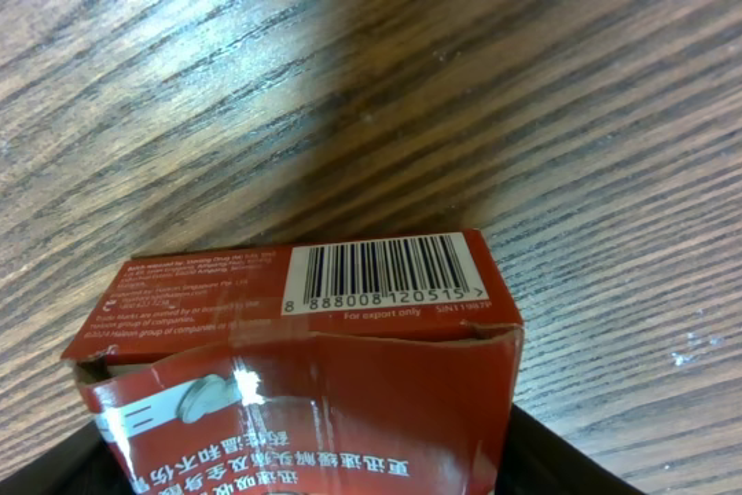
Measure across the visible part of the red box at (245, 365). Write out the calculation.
True span ≈ 6.2 cm
Edges: (76, 368), (517, 361)
Span in pixels = √((517 − 76)² + (368 − 361)²) = 441 px
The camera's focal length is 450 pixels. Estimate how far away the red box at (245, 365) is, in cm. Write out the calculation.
Depth = focal length × true span / span in pixels = 450 × 6.2 / 441 = 6.3 cm
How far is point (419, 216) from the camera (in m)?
0.084
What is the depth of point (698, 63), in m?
0.068
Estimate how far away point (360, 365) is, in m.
0.062
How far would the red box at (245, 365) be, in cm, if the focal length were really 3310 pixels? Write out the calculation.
Depth = focal length × true span / span in pixels = 3310 × 6.2 / 441 = 46.5 cm
